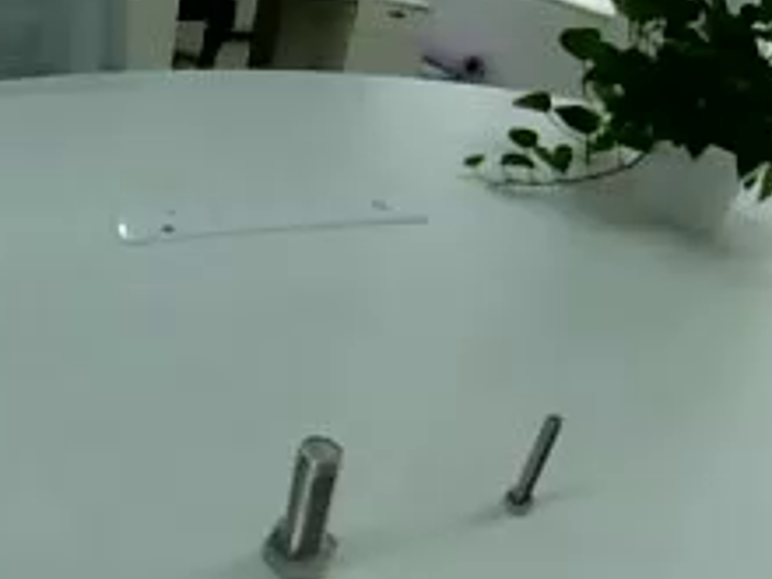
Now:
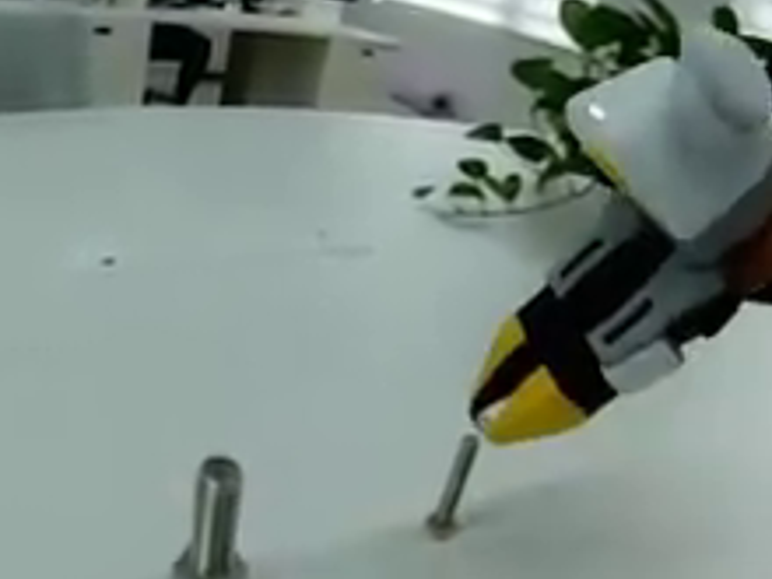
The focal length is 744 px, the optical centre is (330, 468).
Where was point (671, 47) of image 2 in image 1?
[719, 22]
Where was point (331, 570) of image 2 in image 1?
[416, 547]
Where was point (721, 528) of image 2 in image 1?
out of view
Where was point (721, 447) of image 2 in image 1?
out of view
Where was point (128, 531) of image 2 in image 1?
[211, 508]
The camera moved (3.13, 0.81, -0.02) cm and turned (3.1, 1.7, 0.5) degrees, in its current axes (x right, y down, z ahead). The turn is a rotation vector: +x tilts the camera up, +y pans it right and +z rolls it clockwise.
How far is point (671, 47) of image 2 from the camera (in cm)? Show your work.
Same point in image 1: (719, 22)
Lens distortion: too large to triangulate
Estimated depth: about 77.5 cm
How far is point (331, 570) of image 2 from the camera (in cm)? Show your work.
Same point in image 1: (416, 547)
Lens distortion: small
Corrected for the turn = (416, 547) rotated by (-3.1, -1.7, -0.5) degrees = (395, 587)
Parallax in x = 395 - 331 = 64 px
Pixels from centre = 395 - 330 = 65 px
Depth = (focal length * move right - pixels from centre * move ahead) / parallax = (744 * 3.13 - 65 * (-0.02)) / 64 = (2328.72 - (-1.3)) / 64 = 2330.02 / 64 = 36.4 cm
